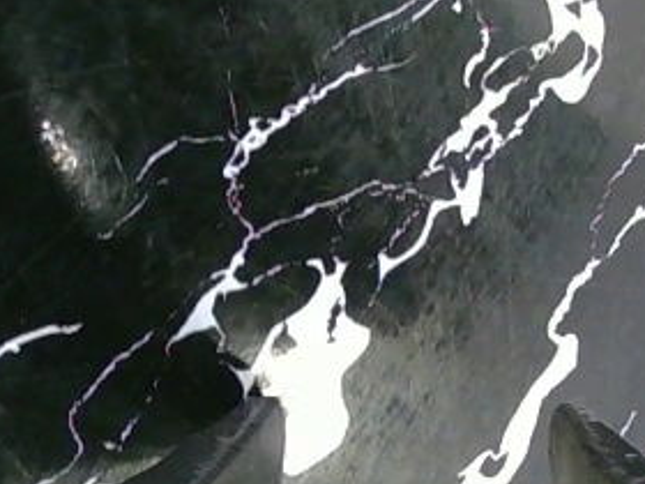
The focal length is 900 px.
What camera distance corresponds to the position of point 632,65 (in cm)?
16.4

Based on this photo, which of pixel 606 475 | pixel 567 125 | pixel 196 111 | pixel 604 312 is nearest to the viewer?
pixel 606 475

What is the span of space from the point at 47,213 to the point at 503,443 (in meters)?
0.103

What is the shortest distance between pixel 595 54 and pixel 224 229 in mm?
74

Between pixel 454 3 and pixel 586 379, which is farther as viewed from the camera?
pixel 586 379

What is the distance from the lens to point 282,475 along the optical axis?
0.518 feet

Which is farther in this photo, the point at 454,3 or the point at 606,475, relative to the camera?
the point at 454,3

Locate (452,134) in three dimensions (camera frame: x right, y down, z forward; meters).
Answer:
(0.022, -0.018, 0.151)

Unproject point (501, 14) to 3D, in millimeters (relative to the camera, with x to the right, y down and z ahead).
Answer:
(30, -37, 148)

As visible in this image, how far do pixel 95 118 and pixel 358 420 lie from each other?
0.233ft

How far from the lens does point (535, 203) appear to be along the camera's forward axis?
0.540 feet

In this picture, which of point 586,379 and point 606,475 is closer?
point 606,475

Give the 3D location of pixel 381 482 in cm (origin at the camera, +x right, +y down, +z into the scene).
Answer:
(1.1, 4.6, 16.9)

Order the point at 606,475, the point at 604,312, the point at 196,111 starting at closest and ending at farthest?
the point at 606,475, the point at 196,111, the point at 604,312

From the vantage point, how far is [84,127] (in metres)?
0.125

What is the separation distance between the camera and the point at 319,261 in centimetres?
14.8

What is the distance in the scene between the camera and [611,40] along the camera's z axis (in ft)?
0.526

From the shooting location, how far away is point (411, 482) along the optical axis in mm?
173

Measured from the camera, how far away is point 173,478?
106 millimetres

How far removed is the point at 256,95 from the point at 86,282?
3.6 centimetres

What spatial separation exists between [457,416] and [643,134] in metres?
0.066

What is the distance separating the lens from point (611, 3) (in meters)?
0.158

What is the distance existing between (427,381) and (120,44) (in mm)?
81
